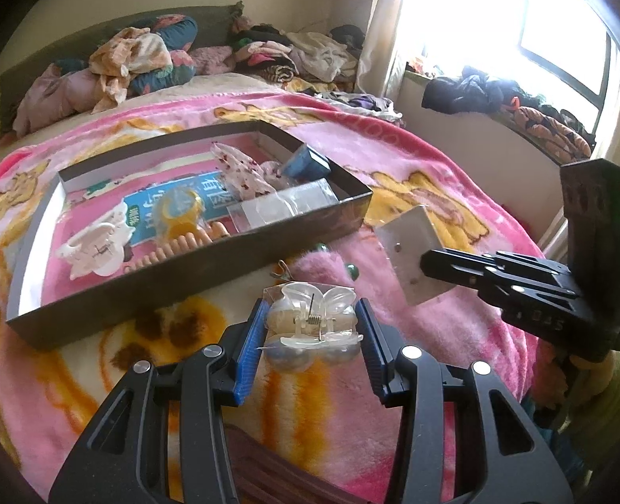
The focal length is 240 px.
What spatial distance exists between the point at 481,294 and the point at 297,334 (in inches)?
4.36

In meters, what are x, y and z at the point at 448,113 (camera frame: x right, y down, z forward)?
(0.897, -0.892, 1.208)

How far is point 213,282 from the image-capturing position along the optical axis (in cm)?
15.0

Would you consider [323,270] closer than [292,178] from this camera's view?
Yes

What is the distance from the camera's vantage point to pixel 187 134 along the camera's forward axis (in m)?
0.267

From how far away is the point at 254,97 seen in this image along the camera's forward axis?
0.584 m

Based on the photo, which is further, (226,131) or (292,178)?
(226,131)

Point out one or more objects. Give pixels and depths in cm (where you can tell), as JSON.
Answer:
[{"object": "orange clip", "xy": [180, 214], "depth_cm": 17.2}, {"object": "cluttered window ledge", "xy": [509, 101]}, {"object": "dark open box", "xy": [216, 268], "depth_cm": 14.2}, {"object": "blue case", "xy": [305, 163], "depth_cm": 21.0}]

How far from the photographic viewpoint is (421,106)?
4.483ft

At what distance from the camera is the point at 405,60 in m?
1.284

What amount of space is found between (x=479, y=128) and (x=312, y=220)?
1.569 m

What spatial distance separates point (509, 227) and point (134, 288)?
472 mm

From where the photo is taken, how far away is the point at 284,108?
52.1 cm

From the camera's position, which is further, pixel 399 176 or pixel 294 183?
pixel 399 176

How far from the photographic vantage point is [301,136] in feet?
1.247

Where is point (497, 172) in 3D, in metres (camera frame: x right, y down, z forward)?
(1.146, -0.475, 1.105)

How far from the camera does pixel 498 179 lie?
111.6 cm

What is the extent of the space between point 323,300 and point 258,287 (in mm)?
70
